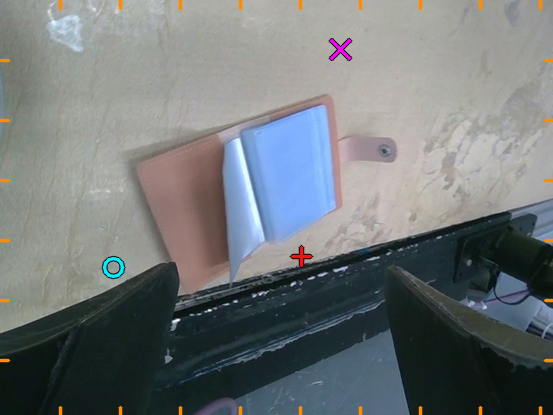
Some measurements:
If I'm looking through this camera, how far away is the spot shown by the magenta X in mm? About 286 mm.
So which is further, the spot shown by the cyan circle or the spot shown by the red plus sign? The spot shown by the red plus sign.
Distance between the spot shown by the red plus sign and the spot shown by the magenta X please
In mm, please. About 179 mm.
